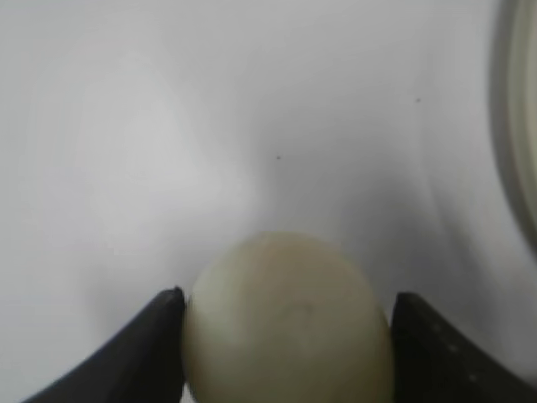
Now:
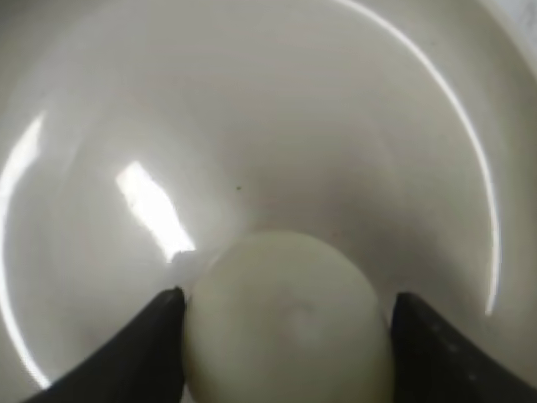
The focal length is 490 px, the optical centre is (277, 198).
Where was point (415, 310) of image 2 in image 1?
on the gripper
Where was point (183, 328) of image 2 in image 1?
on the gripper
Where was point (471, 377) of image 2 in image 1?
on the gripper
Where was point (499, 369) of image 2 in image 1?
on the gripper
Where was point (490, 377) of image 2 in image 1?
on the gripper
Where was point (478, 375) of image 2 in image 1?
on the gripper
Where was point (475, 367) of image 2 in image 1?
on the gripper
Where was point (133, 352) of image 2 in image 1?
on the gripper
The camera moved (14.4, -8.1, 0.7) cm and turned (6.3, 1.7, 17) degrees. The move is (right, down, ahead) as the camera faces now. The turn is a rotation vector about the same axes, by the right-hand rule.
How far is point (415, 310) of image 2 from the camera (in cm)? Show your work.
Match in image 1: it moves with the camera, so can't triangulate
Depth ≈ 10.5 cm
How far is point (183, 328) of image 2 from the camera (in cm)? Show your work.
Match in image 1: it moves with the camera, so can't triangulate
Depth ≈ 11.0 cm
